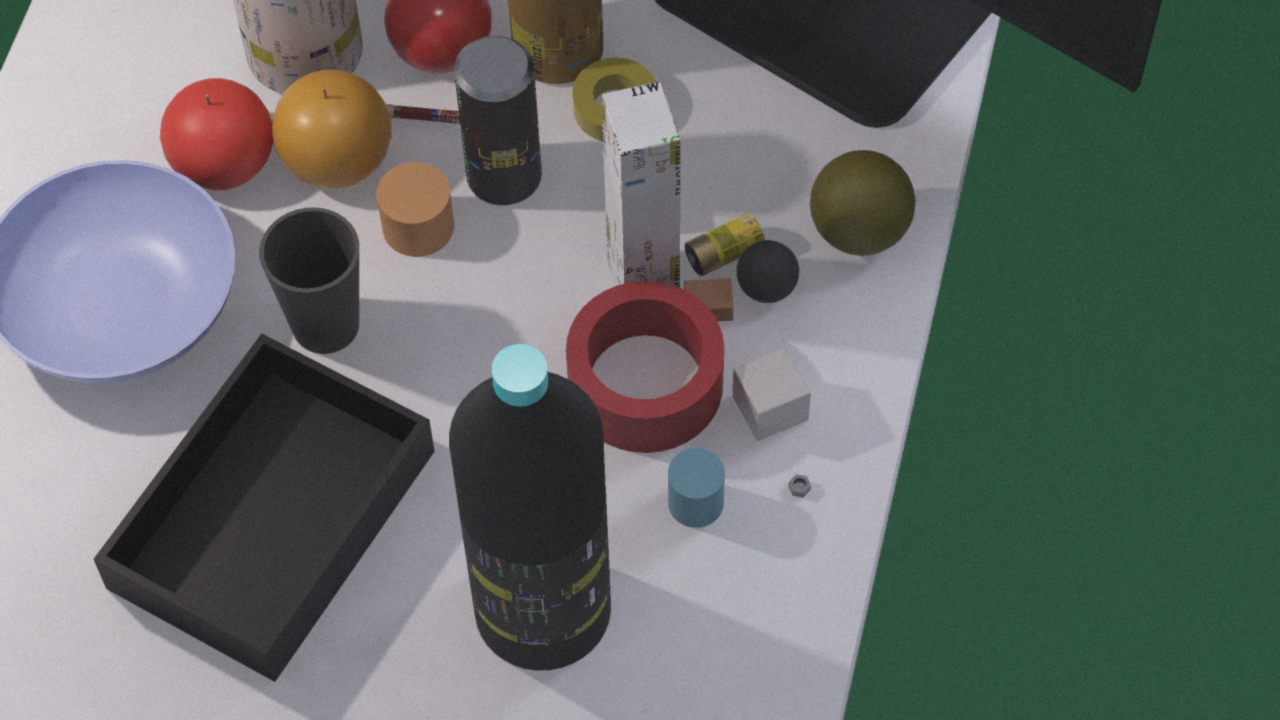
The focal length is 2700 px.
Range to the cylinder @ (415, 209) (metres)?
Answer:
Looks like 1.84 meters.
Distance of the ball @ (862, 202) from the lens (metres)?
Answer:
1.81 meters or so.
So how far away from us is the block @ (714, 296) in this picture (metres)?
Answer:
It's 1.83 meters away.
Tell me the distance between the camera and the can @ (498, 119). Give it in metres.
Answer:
Maybe 1.79 meters.
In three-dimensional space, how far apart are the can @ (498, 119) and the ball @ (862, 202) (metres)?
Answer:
I get 0.25 meters.
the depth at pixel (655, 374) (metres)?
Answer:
Estimated at 1.82 meters.
